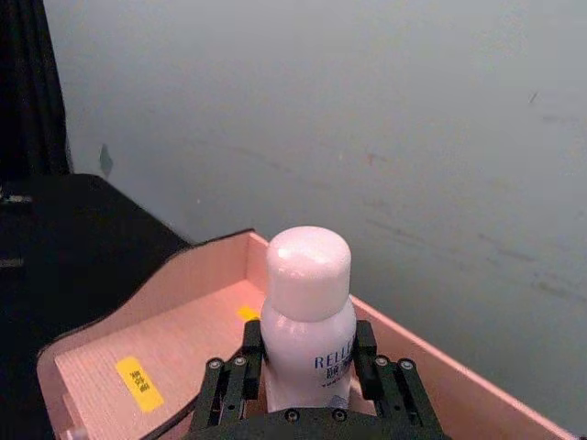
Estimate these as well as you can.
Estimate depth: the tall white cylindrical bottle near (307, 339).
[A] 2.8 in [B] 1.4 in [C] 5.3 in
-> [C] 5.3 in
The pale wooden organiser near (183, 275) is how far from the camera?
[A] 1.2 in [B] 2.6 in [C] 5.7 in [D] 12.2 in
-> [D] 12.2 in
Compute the depth of the yellow labels near (138, 383) in camera coordinates.
[A] 4.8 in [B] 2.4 in [C] 9.6 in
-> [C] 9.6 in
Would you say the surface at (480, 361) lies more than 30 in from where the camera is?
[A] No [B] Yes
-> [A] No
